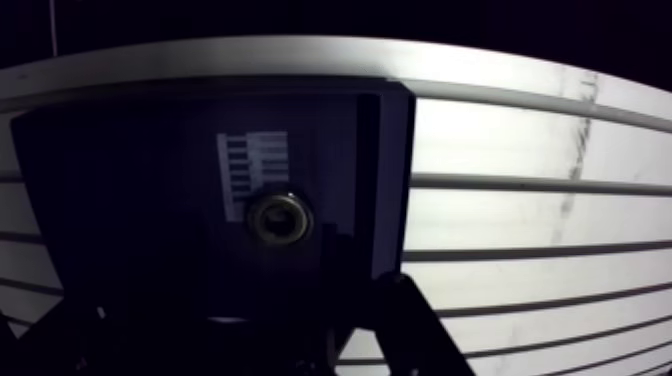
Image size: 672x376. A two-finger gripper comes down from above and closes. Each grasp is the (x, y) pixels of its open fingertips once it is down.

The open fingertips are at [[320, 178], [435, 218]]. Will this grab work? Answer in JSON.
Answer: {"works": true}

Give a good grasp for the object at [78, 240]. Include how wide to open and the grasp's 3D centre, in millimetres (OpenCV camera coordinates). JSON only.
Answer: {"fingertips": [[186, 64], [191, 116]], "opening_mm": 26, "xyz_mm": [-68, -52, 169]}

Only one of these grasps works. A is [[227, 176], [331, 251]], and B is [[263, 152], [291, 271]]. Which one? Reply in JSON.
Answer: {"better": "B", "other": "slips"}

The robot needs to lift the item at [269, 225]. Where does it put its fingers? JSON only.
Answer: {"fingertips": [[277, 171], [282, 254]]}

